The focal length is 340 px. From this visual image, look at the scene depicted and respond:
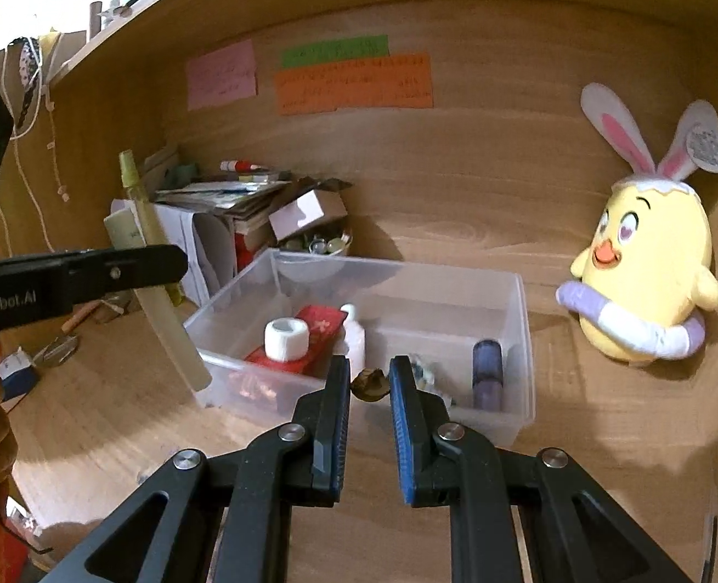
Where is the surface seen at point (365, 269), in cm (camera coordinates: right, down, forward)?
(0.6, -2.1, 32.6)

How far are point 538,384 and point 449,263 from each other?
0.208 metres

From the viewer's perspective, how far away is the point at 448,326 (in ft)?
1.086

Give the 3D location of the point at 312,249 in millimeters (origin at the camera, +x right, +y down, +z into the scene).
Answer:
(-55, -51, 401)

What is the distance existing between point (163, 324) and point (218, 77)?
0.433 meters

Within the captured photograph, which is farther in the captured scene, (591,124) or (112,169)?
(112,169)

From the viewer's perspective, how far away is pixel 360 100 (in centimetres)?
36.0

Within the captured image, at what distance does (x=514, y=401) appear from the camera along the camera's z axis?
19.5 centimetres

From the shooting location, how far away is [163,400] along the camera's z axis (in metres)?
0.279

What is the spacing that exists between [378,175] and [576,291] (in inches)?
10.52

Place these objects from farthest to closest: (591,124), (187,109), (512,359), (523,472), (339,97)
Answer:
(187,109) → (339,97) → (591,124) → (512,359) → (523,472)

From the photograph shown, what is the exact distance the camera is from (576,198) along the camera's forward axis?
321mm

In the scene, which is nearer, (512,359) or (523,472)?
(523,472)

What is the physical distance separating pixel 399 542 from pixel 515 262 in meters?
0.341

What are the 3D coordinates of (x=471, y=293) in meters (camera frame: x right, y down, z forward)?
(0.104, 0.003, 0.303)

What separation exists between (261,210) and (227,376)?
0.777ft

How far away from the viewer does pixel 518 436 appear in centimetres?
22.3

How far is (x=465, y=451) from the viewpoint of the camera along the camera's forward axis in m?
0.071

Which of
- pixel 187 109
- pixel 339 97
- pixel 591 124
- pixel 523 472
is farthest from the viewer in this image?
pixel 187 109

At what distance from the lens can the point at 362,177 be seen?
1.357 ft

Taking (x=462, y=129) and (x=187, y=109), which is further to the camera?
(x=187, y=109)

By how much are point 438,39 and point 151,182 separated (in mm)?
433

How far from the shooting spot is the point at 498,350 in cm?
26.6
